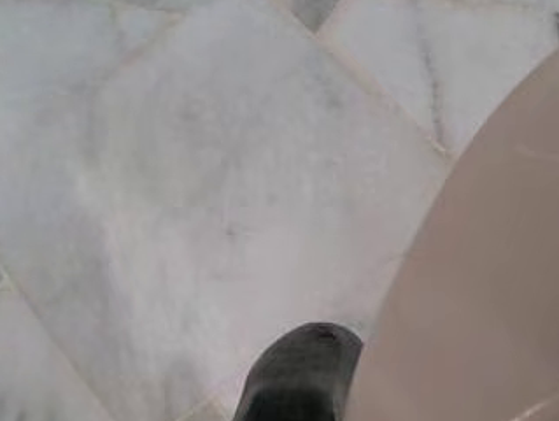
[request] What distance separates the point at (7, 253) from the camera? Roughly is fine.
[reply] Its depth is about 0.71 metres.
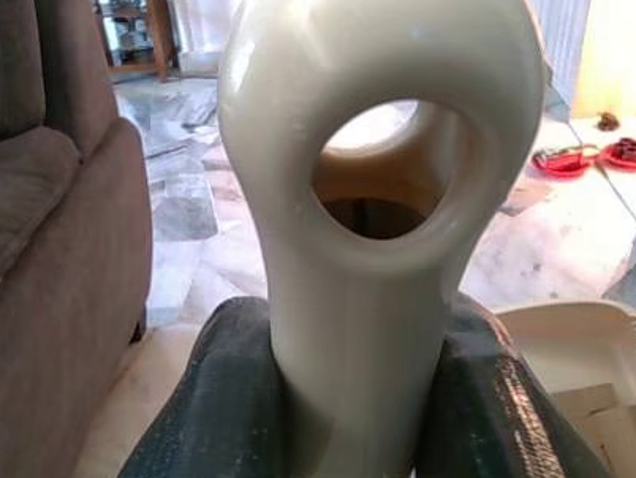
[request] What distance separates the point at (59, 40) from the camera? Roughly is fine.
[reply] Its depth is about 0.94 metres.
